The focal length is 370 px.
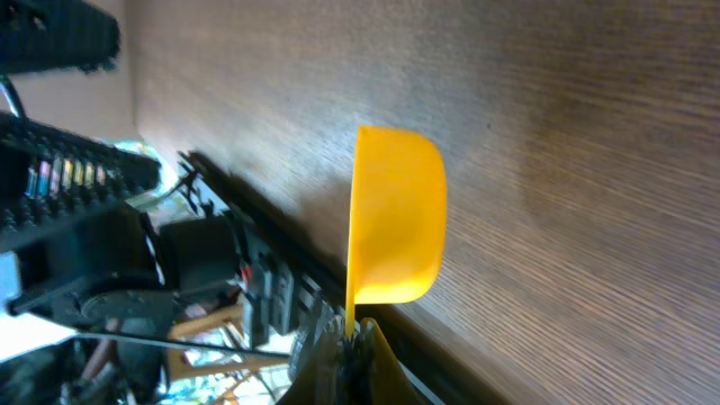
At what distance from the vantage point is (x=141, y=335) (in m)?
0.290

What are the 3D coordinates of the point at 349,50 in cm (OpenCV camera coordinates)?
(-0.5, -9.6, 23.0)

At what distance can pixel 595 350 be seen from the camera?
0.145 m

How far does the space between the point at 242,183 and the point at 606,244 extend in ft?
1.068

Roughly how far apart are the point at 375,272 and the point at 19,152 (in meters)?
0.180

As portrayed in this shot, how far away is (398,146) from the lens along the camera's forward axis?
0.114 metres

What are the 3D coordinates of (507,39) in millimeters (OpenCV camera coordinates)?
(64, -69, 155)

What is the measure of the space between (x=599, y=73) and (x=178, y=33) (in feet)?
1.630

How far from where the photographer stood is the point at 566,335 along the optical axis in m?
0.153

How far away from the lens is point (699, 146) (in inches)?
4.50

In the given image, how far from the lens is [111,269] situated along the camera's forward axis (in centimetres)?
23.2

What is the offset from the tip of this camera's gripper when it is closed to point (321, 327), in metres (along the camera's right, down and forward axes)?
(-0.024, 0.051, 0.153)

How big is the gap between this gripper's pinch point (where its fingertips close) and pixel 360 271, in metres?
0.017

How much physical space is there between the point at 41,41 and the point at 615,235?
18.7 centimetres

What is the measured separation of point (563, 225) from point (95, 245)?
27.0 centimetres

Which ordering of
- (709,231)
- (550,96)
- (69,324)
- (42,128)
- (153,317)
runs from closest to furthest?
(709,231)
(550,96)
(42,128)
(69,324)
(153,317)

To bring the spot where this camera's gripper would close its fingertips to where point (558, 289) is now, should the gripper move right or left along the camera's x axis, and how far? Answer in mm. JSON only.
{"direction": "right", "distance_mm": 85}

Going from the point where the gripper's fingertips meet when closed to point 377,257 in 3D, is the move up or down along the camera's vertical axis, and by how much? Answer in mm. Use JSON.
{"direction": "up", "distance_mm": 19}

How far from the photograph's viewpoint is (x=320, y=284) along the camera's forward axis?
26.2 centimetres

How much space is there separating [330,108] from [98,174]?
14.1 centimetres

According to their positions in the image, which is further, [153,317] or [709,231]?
[153,317]

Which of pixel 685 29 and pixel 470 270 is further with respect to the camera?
pixel 470 270

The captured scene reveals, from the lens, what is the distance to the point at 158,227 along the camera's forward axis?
29.4 centimetres

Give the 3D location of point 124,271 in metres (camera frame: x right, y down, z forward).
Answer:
(-0.152, 0.046, 0.237)

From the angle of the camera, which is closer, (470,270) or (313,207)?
(470,270)

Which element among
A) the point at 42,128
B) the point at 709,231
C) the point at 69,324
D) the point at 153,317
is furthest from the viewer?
the point at 153,317

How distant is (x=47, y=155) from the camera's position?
0.171 metres
